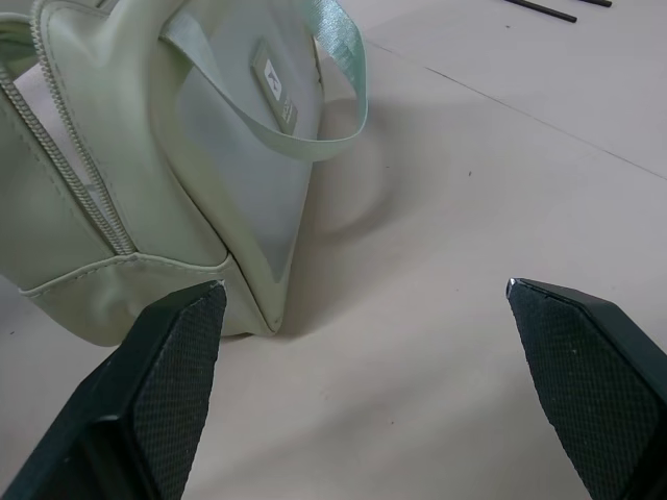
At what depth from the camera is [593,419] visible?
0.230 feet

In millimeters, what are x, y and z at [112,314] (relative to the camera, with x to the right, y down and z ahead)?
(-86, 26, 163)

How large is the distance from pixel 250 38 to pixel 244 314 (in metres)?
0.120

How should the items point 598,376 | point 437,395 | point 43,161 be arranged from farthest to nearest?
point 437,395 > point 43,161 > point 598,376

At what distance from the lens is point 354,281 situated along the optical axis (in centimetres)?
21.0

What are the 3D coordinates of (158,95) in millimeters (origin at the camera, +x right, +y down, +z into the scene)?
(-49, -45, 120)

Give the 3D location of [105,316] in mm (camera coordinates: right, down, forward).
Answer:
(-88, 27, 163)

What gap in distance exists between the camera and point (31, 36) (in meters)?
0.112

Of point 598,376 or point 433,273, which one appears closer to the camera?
point 598,376

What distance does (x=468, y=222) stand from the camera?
221mm

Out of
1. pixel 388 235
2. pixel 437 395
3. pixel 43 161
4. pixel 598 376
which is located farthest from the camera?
pixel 388 235

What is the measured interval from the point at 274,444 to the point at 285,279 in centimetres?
7.1

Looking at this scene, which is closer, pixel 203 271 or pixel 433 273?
pixel 203 271

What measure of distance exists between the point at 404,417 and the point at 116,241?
12.5cm

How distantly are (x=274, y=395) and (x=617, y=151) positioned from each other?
0.760 ft

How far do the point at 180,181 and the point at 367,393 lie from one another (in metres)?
0.111

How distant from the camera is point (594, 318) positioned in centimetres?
7.3

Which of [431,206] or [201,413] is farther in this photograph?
[431,206]

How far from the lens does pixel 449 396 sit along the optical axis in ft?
0.527

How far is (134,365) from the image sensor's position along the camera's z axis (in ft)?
0.207

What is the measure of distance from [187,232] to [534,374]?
11.1cm

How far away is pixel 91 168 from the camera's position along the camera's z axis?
0.124 metres

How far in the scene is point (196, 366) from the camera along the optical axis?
0.079 m
